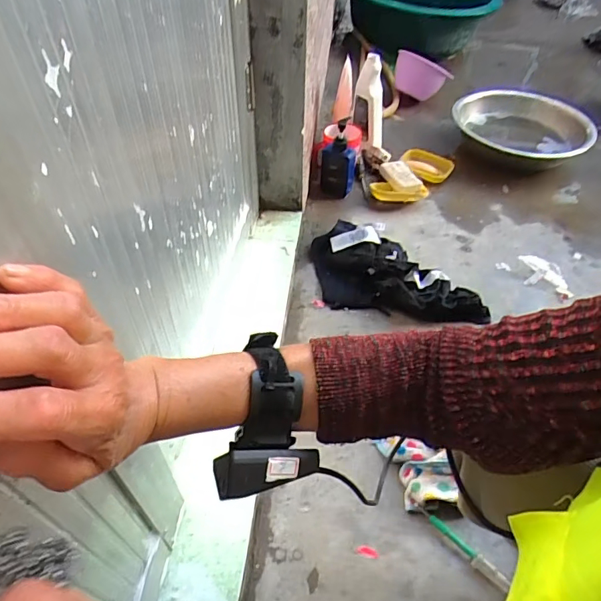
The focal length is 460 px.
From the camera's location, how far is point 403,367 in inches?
12.66

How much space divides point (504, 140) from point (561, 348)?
39.48 inches

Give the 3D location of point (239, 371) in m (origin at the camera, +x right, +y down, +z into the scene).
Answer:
(-0.040, 0.046, 0.304)

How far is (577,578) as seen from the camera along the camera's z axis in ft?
0.802

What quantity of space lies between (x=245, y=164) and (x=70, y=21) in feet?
1.692

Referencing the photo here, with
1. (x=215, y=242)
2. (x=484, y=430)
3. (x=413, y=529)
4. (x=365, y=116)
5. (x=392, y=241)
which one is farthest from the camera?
(x=365, y=116)

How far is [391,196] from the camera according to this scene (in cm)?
100.5

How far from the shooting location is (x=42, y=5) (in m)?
0.257

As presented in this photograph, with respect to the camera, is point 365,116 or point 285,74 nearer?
point 285,74

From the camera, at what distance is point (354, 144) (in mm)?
1015

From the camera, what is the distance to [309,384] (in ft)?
1.024

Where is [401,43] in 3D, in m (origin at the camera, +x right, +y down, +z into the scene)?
(0.347, -0.885, 1.602)

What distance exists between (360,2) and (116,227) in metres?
1.519

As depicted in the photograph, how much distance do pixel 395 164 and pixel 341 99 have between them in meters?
0.190

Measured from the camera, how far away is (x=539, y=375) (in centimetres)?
27.3

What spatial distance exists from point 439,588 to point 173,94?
2.026 ft

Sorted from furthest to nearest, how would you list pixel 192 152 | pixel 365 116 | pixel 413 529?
pixel 365 116 → pixel 413 529 → pixel 192 152

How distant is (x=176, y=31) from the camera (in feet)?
1.490

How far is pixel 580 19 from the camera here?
2.098 meters

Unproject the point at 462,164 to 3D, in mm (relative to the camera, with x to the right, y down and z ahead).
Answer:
(377, -317, 1083)

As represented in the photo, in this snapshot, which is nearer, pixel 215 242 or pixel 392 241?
pixel 215 242

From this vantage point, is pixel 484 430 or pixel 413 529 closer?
pixel 484 430

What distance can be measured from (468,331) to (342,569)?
0.381m
